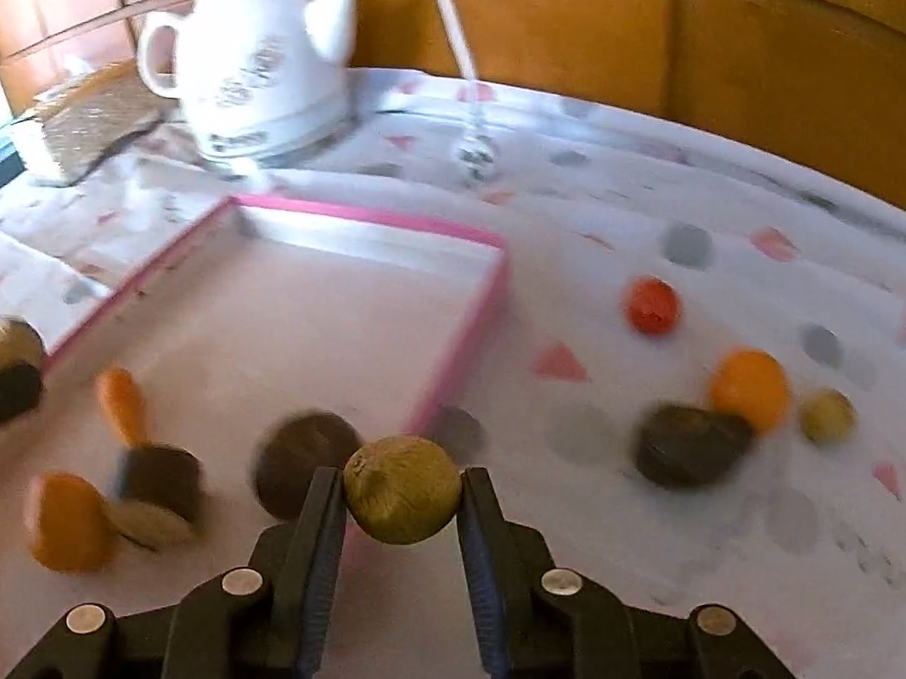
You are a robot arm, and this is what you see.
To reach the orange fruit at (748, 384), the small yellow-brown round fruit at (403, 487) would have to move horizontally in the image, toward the right.
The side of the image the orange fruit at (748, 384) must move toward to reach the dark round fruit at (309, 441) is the left.
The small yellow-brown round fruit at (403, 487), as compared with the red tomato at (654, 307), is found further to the left in the image.
